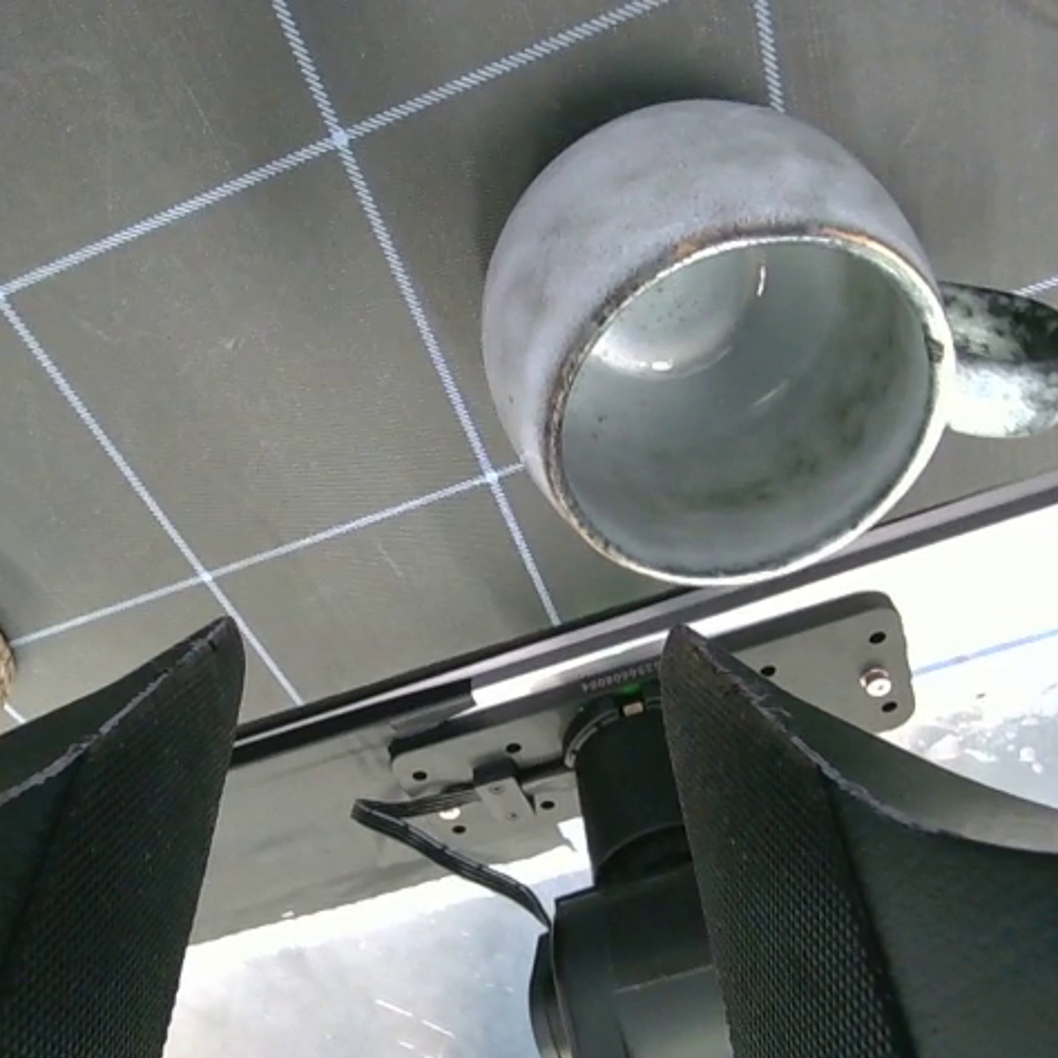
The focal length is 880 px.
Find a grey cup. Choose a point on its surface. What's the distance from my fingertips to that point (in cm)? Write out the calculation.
Where the fingertips would meet: pixel (448, 640), depth ≈ 14.9 cm
Grey cup: pixel (733, 356), depth ≈ 25.0 cm
Forward = object depth − fingertip depth = 25.0 − 14.9 = 10.1 cm
Right of the fingertips ≈ 8.0 cm
Down from the fingertips ≈ -6.9 cm
Distance = √(forward² + right² + down²) = √(10.1² + 8.0² + (-6.9)²) = 14.6 cm
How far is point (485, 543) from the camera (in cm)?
29.6
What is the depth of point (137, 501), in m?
0.280
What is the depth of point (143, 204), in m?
0.226
